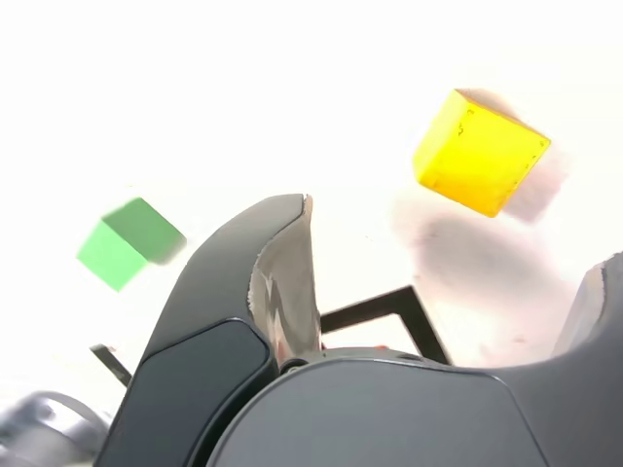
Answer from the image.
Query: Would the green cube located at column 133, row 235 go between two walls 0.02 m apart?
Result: nope
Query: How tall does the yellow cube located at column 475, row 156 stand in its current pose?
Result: approximately 0.040 m
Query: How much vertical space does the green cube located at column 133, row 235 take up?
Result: approximately 0.041 m
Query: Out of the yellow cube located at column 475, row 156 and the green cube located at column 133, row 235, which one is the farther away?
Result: the green cube
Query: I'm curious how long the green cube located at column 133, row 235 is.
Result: approximately 0.054 m
